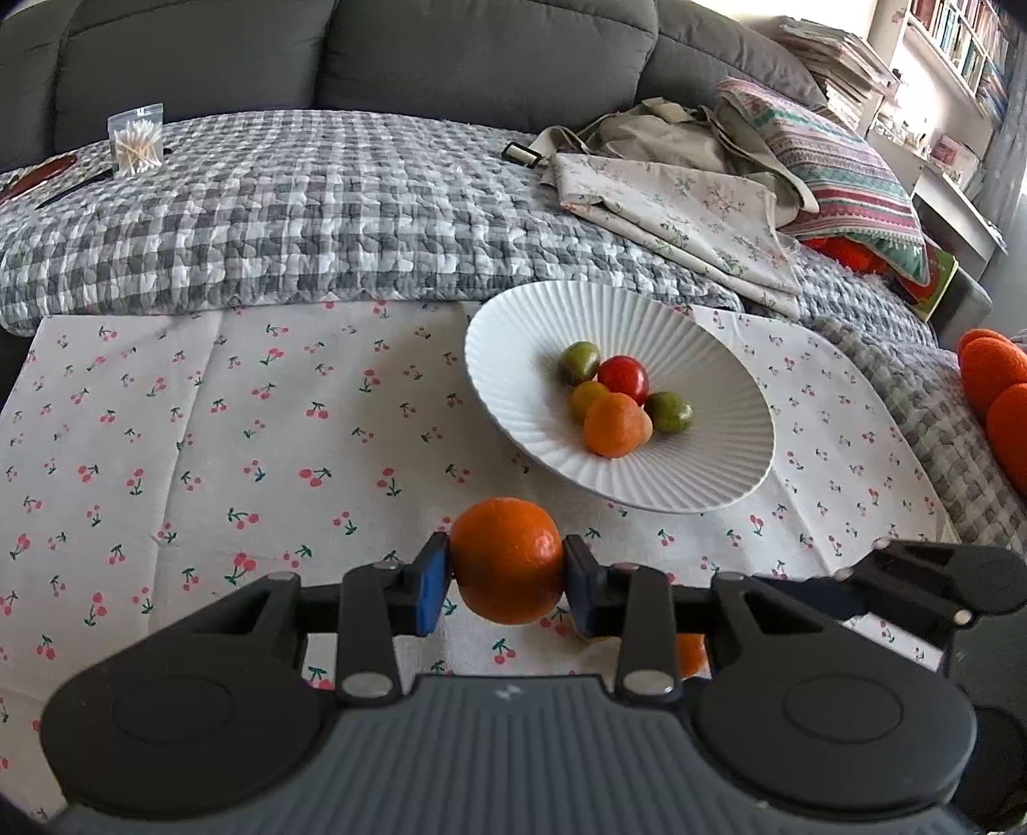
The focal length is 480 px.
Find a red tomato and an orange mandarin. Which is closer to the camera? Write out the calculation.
Red tomato: at (623, 379), depth ≈ 30.7 cm
Orange mandarin: at (508, 559), depth ≈ 12.8 cm
Depths: 12.8 < 30.7
Answer: orange mandarin
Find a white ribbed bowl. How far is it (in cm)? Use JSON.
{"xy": [707, 360], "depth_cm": 34.5}
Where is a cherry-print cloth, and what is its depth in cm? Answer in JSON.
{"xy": [193, 418], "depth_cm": 25.3}
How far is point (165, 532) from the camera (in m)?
0.20
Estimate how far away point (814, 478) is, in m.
0.33
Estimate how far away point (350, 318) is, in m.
0.34
